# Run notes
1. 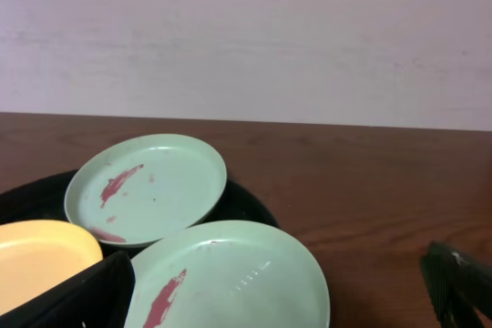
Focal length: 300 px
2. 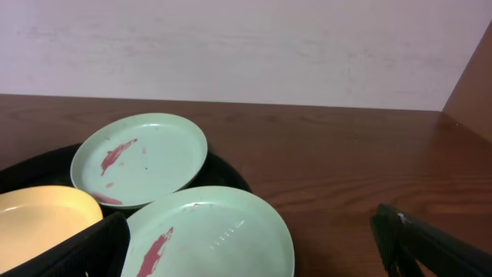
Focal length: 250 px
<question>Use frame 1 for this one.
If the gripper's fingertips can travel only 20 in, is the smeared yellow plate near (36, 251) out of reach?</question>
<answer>nope</answer>
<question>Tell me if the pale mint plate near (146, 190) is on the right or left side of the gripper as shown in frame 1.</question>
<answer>left</answer>
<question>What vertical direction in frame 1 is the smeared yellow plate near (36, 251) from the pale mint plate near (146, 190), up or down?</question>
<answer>down</answer>
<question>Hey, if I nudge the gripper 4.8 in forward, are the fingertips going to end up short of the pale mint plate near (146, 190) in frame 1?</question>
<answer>yep</answer>
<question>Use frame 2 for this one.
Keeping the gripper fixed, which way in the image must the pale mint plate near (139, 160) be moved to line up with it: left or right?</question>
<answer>right</answer>
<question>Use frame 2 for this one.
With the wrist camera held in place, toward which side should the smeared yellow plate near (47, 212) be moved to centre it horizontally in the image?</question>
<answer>right</answer>
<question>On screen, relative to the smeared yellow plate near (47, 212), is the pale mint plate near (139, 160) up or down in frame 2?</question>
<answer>up</answer>
